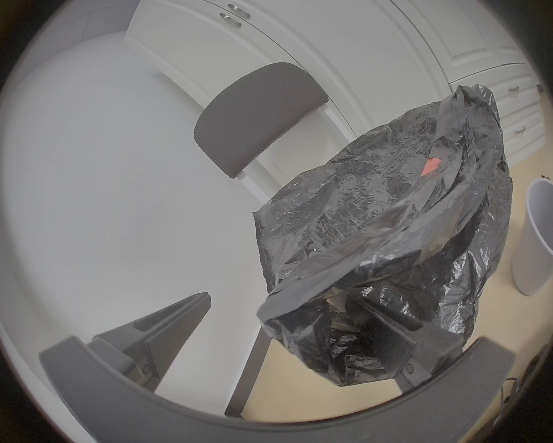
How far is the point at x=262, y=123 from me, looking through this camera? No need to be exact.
34 centimetres
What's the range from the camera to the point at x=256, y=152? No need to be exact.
36 centimetres
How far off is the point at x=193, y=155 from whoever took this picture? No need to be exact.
66 centimetres
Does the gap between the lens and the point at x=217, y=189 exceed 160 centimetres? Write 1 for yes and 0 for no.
0
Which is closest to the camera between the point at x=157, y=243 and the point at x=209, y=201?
The point at x=157, y=243
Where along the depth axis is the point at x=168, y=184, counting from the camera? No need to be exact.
54 centimetres
